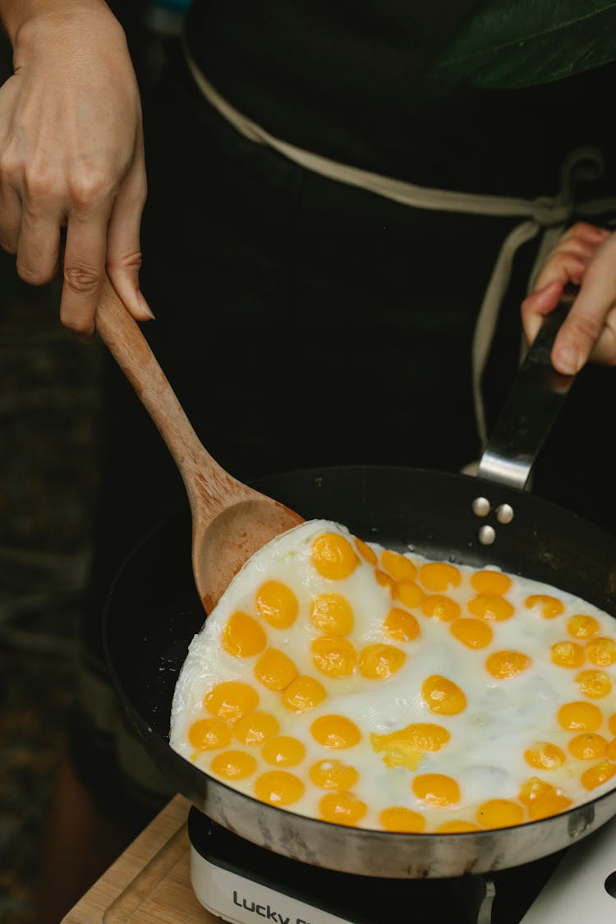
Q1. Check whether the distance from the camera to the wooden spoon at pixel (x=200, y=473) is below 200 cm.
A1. yes

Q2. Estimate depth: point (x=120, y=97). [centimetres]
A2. about 106.0 cm

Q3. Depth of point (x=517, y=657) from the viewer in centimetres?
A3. about 109.6 cm

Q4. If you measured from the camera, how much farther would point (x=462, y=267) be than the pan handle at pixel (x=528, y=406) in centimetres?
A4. about 19.4 cm

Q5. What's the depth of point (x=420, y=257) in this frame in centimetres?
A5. about 134.4 cm

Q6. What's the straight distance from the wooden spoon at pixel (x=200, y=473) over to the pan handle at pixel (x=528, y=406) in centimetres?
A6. about 23.6 cm

